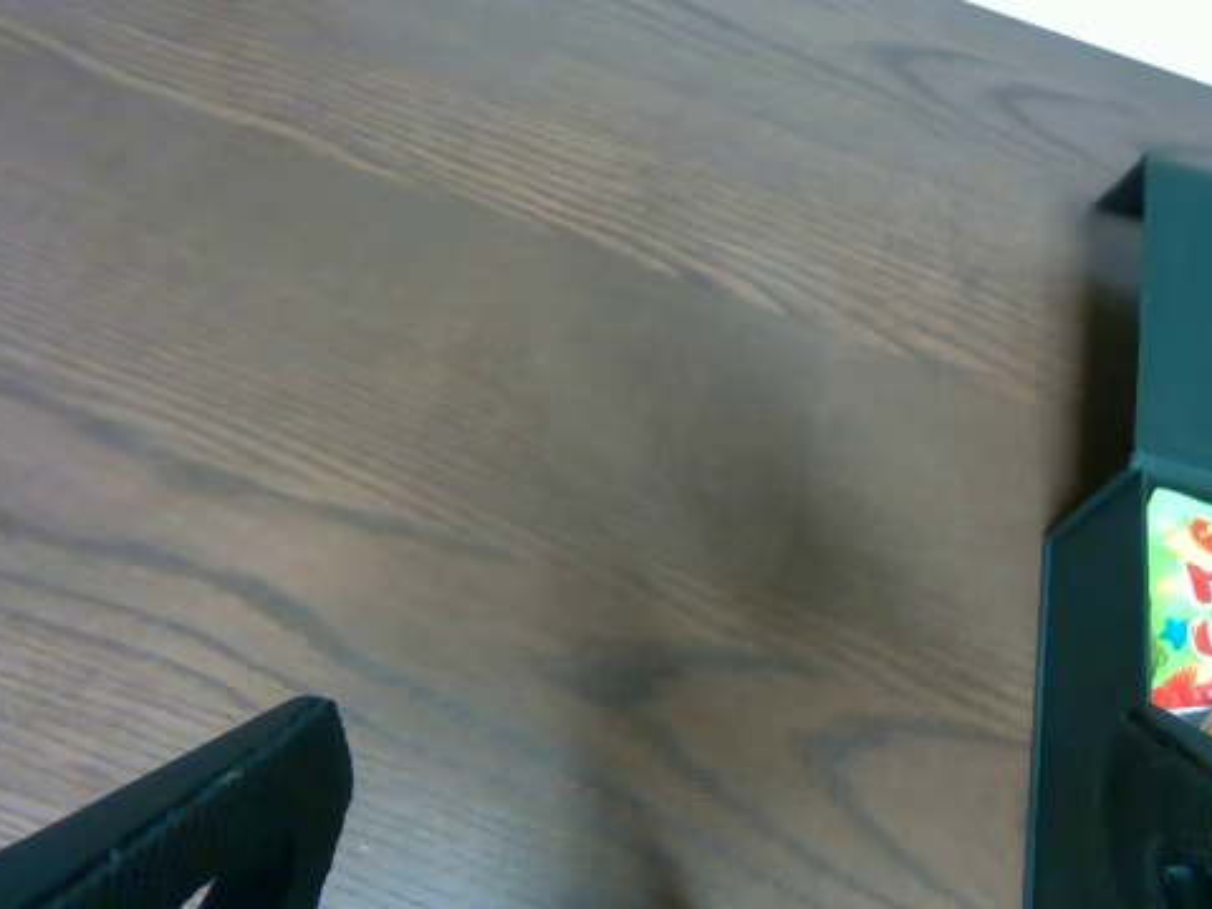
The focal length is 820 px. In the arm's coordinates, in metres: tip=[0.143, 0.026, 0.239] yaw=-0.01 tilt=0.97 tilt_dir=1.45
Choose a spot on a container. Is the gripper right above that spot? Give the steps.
Container: pixel (1092, 629)
Spot straight below the gripper: (611, 855)
Error right in the image ≈ 0.192 m
Error up in the image ≈ 0.086 m
Image right, in the arm's axes = (cos(yaw), sin(yaw)) = (cos(-0.01), sin(-0.01)) = (1.000, -0.010)
Image up, in the arm's axes = (-sin(yaw), cos(yaw)) = (0.010, 1.000)
Move = error right × image right + error up × image up = 0.192 × (1.000, -0.010) + 0.086 × (0.010, 1.000) = (0.193, 0.084) m
Goal = tip + move = (0.143, 0.026) + (0.193, 0.084) = (0.336, 0.110) m
Length of the move = √(0.193² + 0.084²) = 0.210 m
Lined up (within 0.02 m)? 0.210 ≥ 0.02, so no
